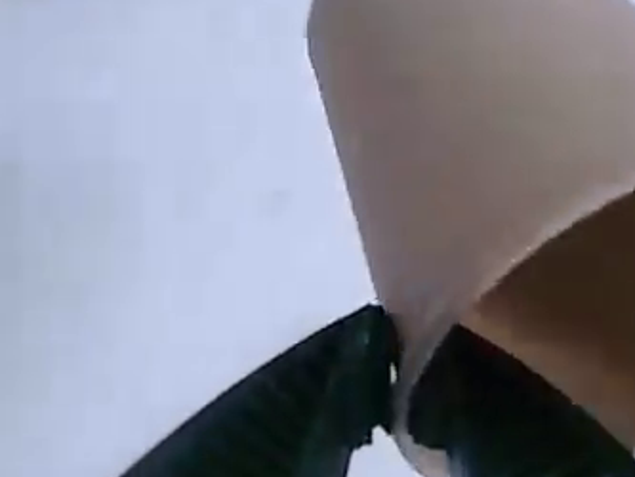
Prompt: How far is point (x=65, y=361) from point (x=218, y=342) (inches)? Answer in a sentence.
Response: The actual distance between point (x=65, y=361) and point (x=218, y=342) is close to 1.9 in.

Prompt: How far does point (x=58, y=228) lie from the point of view of this shot (inches)? Answer in a sentence.
Response: Relative to the camera, point (x=58, y=228) sits at a depth of 11.2 in.

Prompt: Is point (x=166, y=193) set back farther from the camera than point (x=180, y=474)?
Response: yes

